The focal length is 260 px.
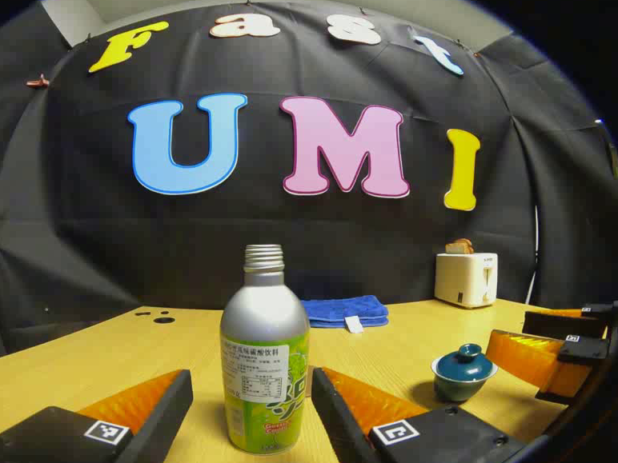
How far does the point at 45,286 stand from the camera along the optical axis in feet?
1.372

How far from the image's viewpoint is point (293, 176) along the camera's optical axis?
62.9cm

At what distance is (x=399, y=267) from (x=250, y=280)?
667mm

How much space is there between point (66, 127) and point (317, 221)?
853mm

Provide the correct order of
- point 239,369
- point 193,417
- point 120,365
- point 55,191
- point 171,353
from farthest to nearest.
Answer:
1. point 55,191
2. point 171,353
3. point 120,365
4. point 193,417
5. point 239,369

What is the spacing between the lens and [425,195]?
2.401ft

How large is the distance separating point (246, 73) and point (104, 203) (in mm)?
584

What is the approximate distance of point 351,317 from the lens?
22.02 inches

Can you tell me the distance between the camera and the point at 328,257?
0.687 m

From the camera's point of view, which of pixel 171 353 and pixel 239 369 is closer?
pixel 239 369

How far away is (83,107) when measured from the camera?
0.469 metres

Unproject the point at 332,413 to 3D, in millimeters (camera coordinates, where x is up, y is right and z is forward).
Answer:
(-88, 16, 85)

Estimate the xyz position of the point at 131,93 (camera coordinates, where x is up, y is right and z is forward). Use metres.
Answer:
(0.487, -0.475, 0.513)

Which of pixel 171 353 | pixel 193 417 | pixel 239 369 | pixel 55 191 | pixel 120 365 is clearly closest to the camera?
pixel 239 369

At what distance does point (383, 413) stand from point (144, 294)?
73.1 cm

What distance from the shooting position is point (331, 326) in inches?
21.68

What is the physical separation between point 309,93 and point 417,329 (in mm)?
721

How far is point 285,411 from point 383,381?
0.214 meters

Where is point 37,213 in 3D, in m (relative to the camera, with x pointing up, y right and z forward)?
(0.094, -0.762, 0.418)

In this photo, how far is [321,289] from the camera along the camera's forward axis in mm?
696

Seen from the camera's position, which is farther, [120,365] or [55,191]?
[55,191]

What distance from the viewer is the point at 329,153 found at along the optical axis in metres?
0.637
